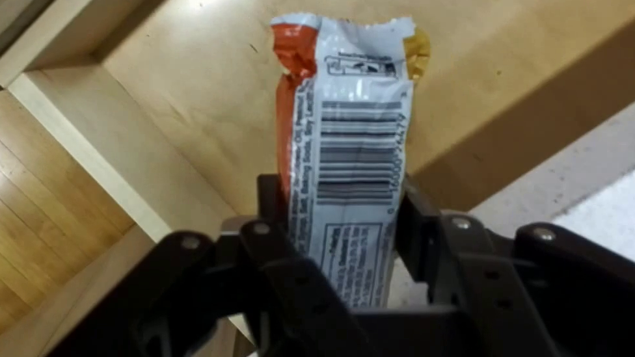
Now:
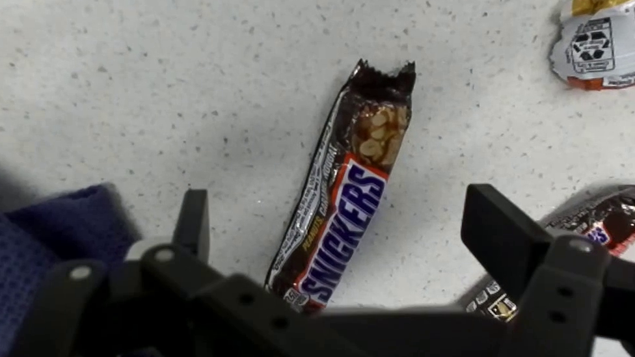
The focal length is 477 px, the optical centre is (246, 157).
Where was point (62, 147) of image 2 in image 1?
out of view
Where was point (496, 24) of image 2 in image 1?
out of view
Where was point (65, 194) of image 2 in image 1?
out of view
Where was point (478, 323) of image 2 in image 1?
on the gripper
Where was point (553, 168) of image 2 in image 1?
out of view
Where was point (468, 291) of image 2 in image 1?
out of view
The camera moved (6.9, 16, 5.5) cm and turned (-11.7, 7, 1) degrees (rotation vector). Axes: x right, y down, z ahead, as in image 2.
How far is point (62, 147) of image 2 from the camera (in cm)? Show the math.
In image 1: out of view, so can't triangulate
Depth ≈ 21.7 cm
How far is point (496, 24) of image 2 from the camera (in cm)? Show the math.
In image 1: out of view, so can't triangulate
Depth ≈ 20.1 cm
